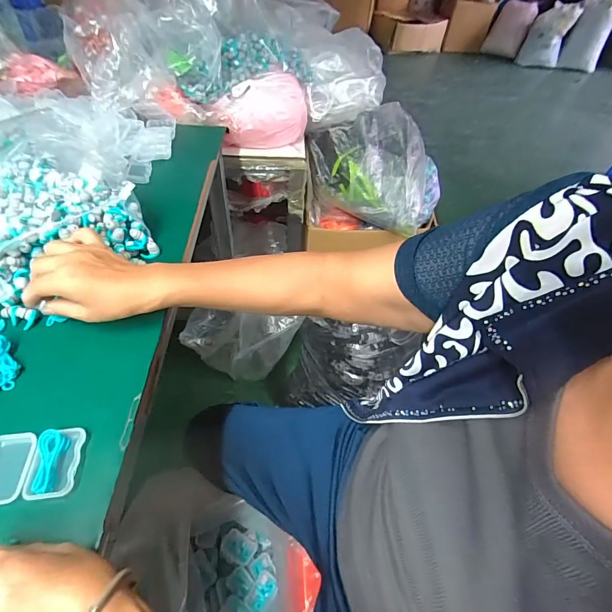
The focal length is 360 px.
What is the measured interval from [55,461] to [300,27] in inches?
44.93

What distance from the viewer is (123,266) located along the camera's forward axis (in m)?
0.370

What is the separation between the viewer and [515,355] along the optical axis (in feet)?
0.586

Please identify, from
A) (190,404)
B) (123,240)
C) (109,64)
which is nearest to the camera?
(123,240)

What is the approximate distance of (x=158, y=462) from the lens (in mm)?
936

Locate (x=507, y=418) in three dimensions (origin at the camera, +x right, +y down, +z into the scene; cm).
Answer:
(12.5, 7.0, 22.3)

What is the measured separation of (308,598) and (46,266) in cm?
48.9

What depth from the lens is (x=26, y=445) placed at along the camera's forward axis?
312mm

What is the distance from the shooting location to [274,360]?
1.100 m

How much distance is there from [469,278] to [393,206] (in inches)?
29.60

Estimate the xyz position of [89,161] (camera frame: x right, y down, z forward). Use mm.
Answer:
(-290, -193, 478)

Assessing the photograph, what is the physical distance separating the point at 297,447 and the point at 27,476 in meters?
0.316

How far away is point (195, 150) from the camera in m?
0.727

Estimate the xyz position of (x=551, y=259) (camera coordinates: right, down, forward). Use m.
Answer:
(0.147, -0.028, 0.215)

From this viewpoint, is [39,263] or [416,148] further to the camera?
[416,148]

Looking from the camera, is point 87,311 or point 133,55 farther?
point 133,55

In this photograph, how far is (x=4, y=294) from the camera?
408 mm

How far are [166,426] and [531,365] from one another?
99.5 cm

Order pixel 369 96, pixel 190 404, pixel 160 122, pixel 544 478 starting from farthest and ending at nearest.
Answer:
pixel 190 404, pixel 369 96, pixel 160 122, pixel 544 478

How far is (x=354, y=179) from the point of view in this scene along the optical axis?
3.102ft

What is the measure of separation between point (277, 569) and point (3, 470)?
1.533ft

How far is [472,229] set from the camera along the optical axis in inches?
10.45

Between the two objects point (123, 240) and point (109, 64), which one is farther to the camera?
point (109, 64)
